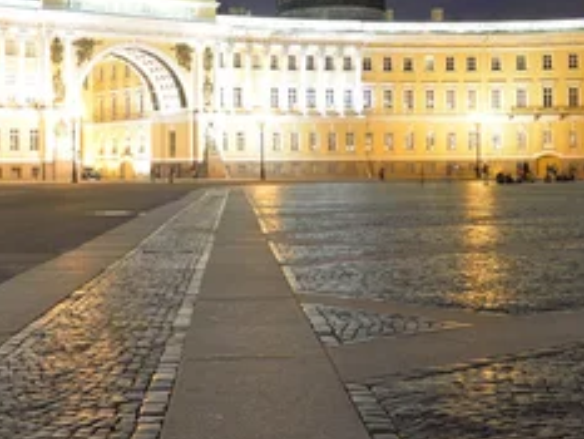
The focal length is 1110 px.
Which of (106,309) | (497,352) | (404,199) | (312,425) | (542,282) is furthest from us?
(404,199)

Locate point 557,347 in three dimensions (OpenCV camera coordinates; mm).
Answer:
(2043, 984, 8817)

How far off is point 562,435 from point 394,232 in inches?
711

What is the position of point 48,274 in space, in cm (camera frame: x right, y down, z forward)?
(-310, 70, 1397)

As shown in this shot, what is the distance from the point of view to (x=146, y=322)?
1013cm

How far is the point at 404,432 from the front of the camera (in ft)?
19.7

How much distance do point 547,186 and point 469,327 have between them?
62958 mm

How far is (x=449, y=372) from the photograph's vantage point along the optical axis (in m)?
7.76

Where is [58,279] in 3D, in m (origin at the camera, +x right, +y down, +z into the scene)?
(-2.84, 0.73, 13.37)

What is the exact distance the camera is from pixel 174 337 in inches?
363

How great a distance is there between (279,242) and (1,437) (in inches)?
588

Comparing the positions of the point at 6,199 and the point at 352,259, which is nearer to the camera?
the point at 352,259

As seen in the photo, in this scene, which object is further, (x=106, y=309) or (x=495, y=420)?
(x=106, y=309)

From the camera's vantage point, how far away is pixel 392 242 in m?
20.8

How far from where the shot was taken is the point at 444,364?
8017 mm

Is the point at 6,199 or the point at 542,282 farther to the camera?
the point at 6,199

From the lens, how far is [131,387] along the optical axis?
7191 mm

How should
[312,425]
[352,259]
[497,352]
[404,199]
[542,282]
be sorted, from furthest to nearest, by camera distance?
[404,199], [352,259], [542,282], [497,352], [312,425]

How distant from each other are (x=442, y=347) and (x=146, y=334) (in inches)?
97.9

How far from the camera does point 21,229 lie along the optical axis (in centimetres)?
2486

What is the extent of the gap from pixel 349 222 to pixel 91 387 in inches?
844

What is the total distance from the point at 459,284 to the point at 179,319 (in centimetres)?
423

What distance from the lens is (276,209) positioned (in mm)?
36398
